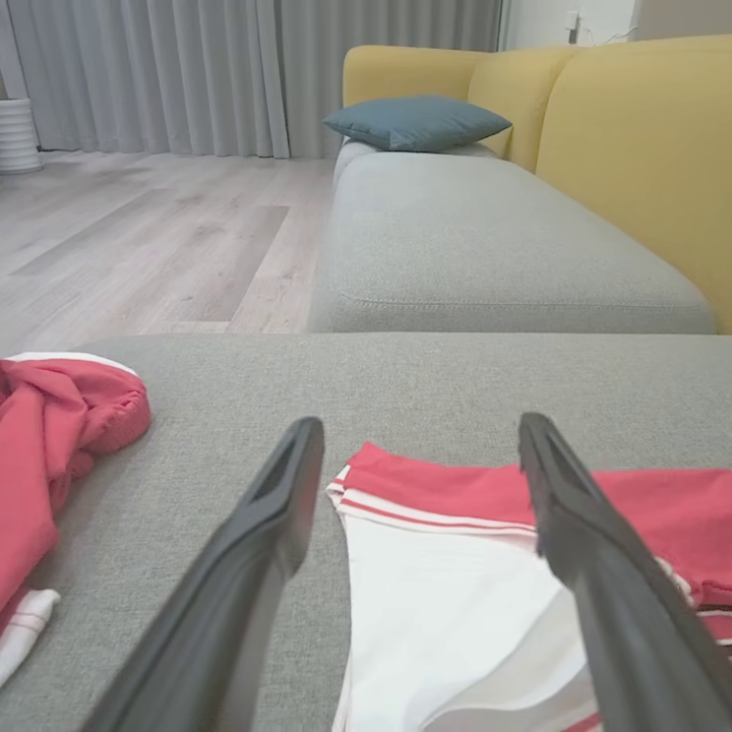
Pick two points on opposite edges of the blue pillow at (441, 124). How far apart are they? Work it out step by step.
Actual size ≈ 64.7 cm
Edges: (325, 124), (510, 124)
Size in the image = 510 - 325 = 185 px
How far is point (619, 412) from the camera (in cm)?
34.9
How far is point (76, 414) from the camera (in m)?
0.272
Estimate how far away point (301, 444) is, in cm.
9.3
